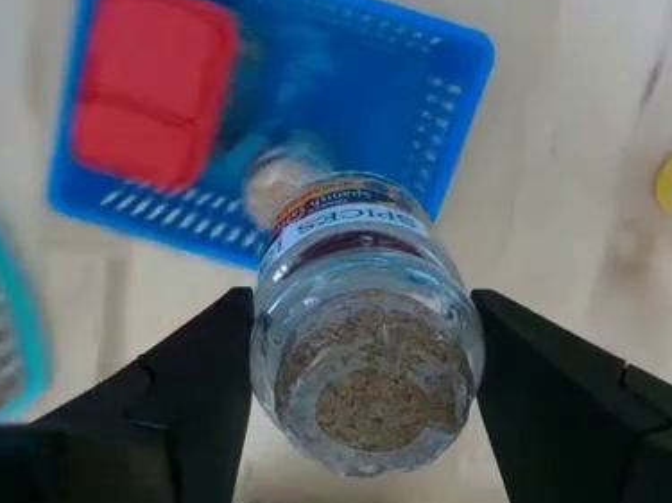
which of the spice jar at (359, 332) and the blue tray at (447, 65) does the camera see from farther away blue tray
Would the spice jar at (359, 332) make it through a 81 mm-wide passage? yes
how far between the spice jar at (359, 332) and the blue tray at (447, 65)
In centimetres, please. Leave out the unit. 18.0
